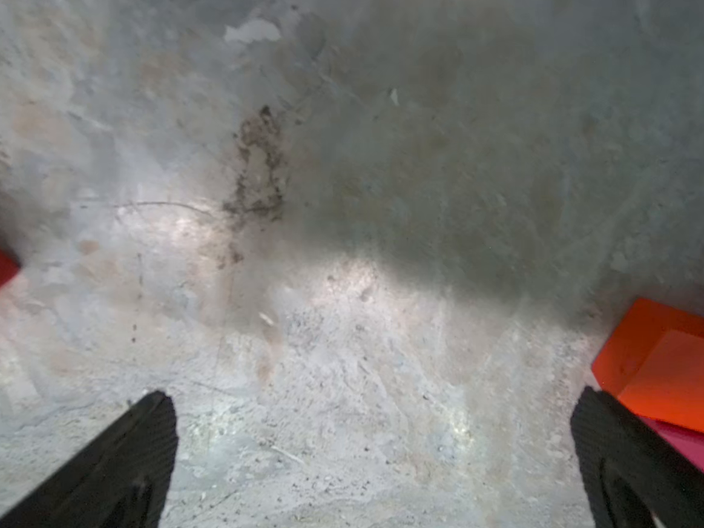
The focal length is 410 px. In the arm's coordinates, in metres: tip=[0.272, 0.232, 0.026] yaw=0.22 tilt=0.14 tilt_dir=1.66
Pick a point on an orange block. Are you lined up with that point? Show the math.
Orange block: pixel (672, 363)
Going straight down, the gripper lands at: (371, 369)
Gap right in the picture ≈ 0.075 m
Gap up in the picture ≈ 0.012 m
Picture right, in the arm's axes = (cos(yaw), sin(yaw)) = (cos(0.22), sin(0.22)) = (0.976, 0.218)
Picture up, in the arm's axes = (-sin(yaw), cos(yaw)) = (-0.218, 0.976)
Move = gap right × picture right + gap up × picture up = 0.075 × (0.976, 0.218) + 0.012 × (-0.218, 0.976) = (0.071, 0.028) m
Goal = tip + move = (0.272, 0.232) + (0.071, 0.028) = (0.343, 0.260) m
Distance to move = √(0.071² + 0.028²) = 0.076 m
Lined up (within 0.02 m)? 0.076 ≥ 0.02, so no
